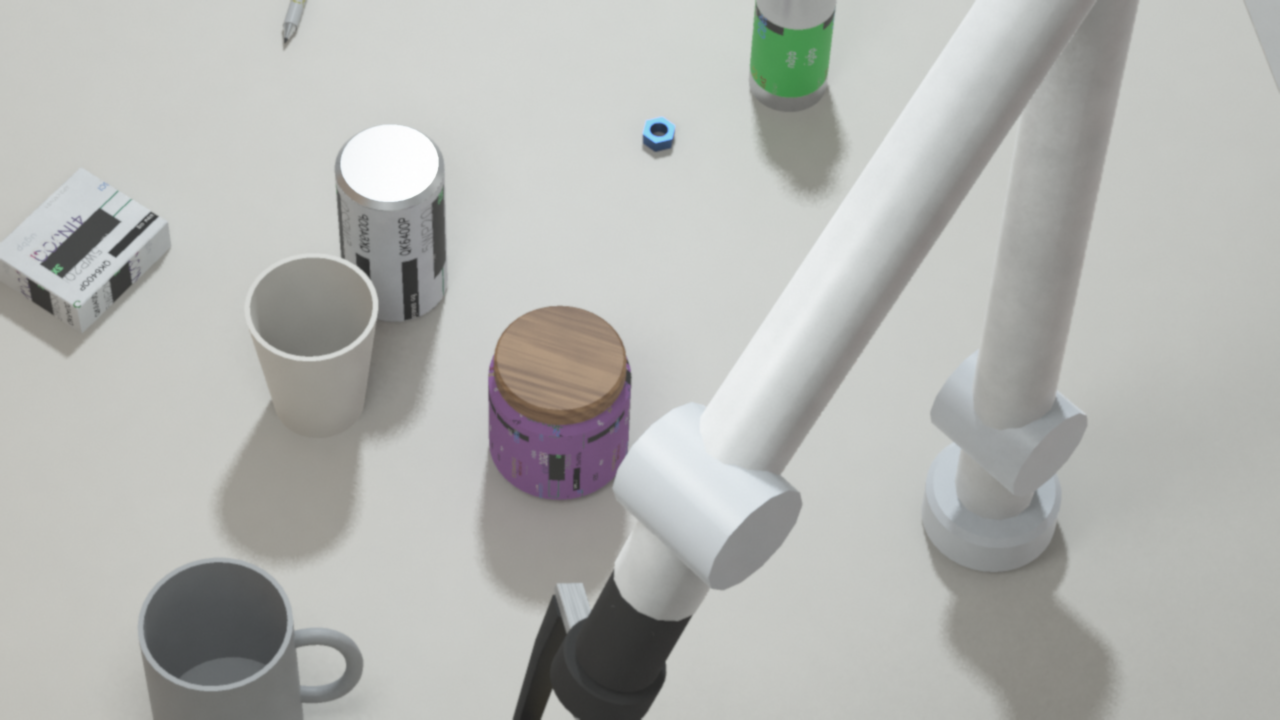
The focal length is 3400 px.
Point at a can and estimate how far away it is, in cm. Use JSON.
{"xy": [394, 217], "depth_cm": 202.8}
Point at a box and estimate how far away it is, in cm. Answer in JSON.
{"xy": [82, 249], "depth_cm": 211.1}
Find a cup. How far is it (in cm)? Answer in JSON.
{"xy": [314, 325], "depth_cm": 206.8}
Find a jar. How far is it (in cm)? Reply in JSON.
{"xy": [559, 402], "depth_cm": 197.5}
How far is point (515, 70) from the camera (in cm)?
224.0
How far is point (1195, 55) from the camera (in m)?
2.26
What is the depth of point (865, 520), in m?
2.05
